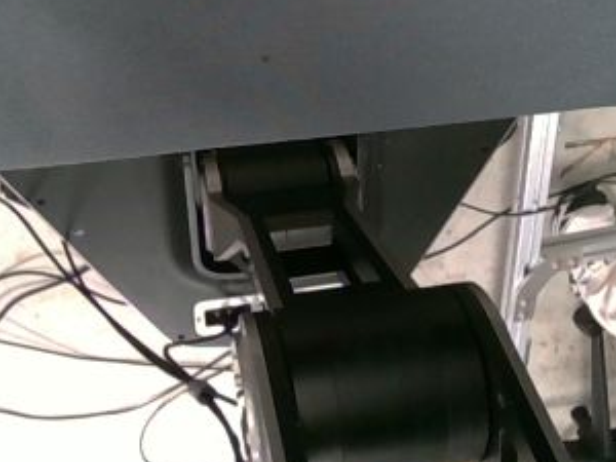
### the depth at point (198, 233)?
About 95 centimeters.

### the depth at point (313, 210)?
About 80 centimeters.

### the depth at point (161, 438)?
About 156 centimeters.

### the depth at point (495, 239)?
About 146 centimeters.

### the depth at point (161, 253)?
About 96 centimeters.

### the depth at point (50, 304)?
About 133 centimeters.

